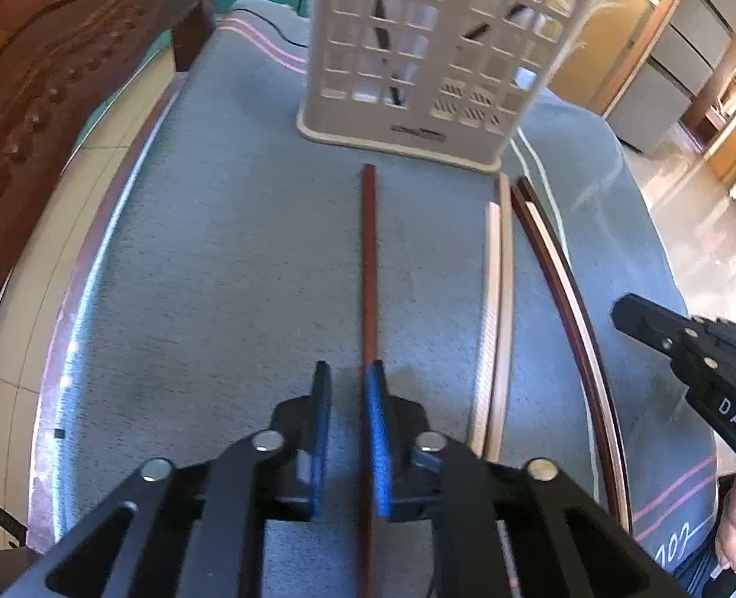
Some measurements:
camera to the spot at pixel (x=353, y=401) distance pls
132 millimeters.
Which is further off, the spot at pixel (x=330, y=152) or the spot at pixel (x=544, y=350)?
The spot at pixel (x=330, y=152).
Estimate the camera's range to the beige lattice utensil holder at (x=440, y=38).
142 millimeters.
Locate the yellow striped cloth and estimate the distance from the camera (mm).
No yellow striped cloth in this image.
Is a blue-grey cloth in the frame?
Yes.
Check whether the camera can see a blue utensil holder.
No.
